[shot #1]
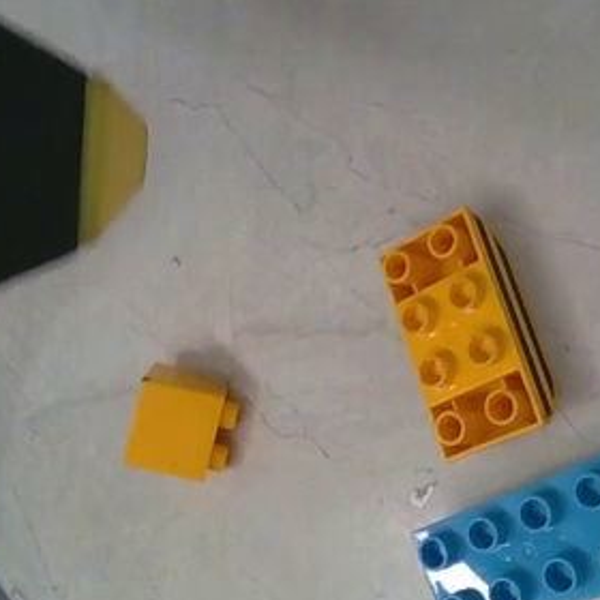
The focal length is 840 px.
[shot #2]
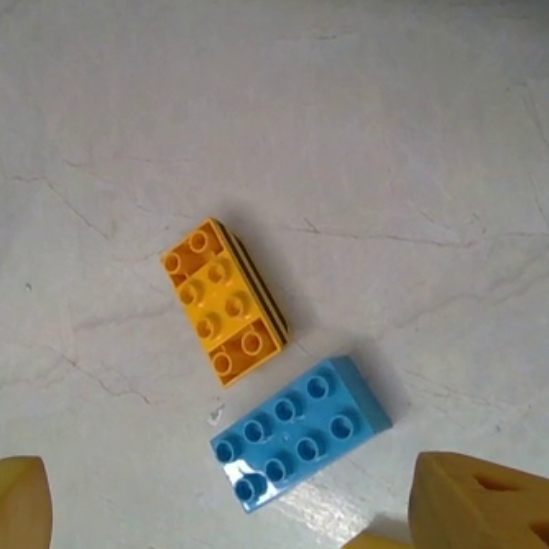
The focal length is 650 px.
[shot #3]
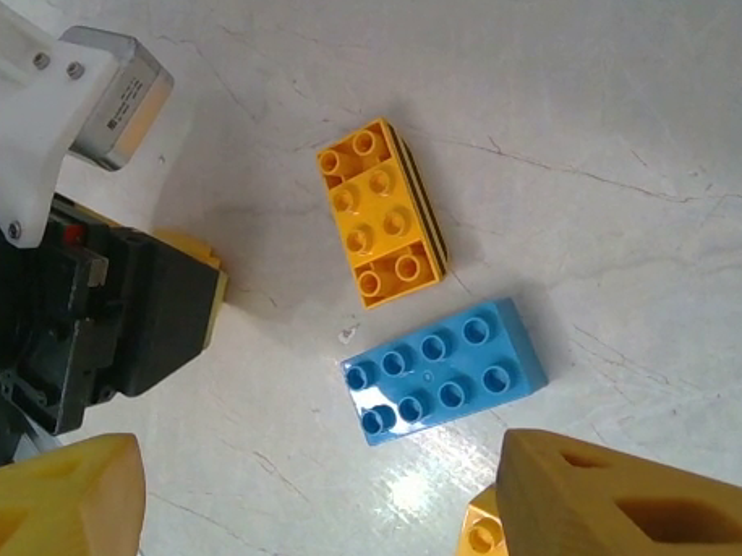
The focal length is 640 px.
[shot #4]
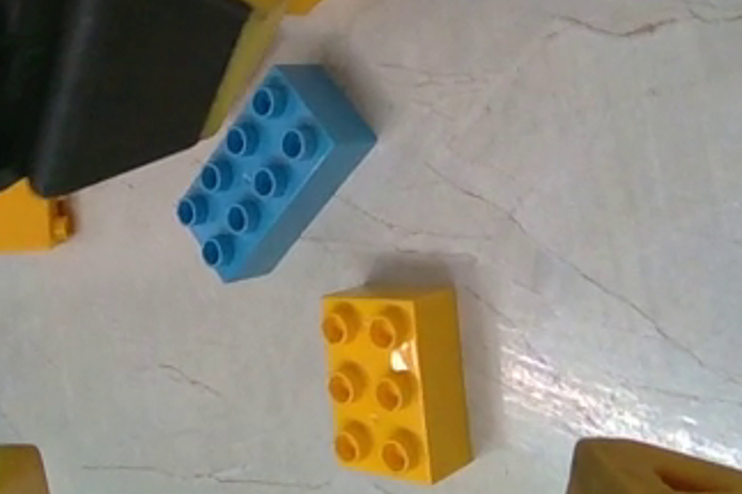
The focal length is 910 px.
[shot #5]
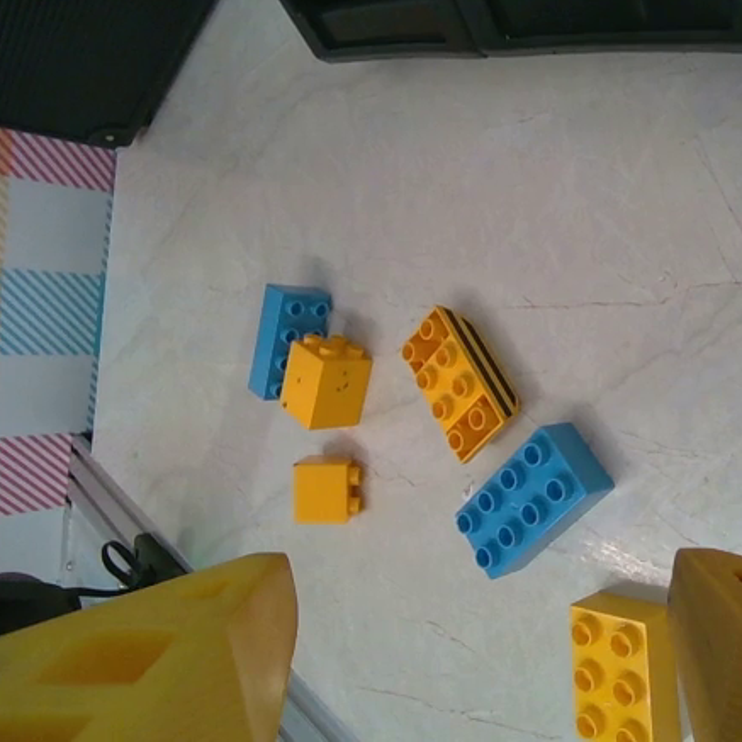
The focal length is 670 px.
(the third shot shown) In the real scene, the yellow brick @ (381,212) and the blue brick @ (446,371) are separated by 5.9 centimeters, point to point.
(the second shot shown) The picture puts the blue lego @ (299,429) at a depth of 23.9 centimeters.
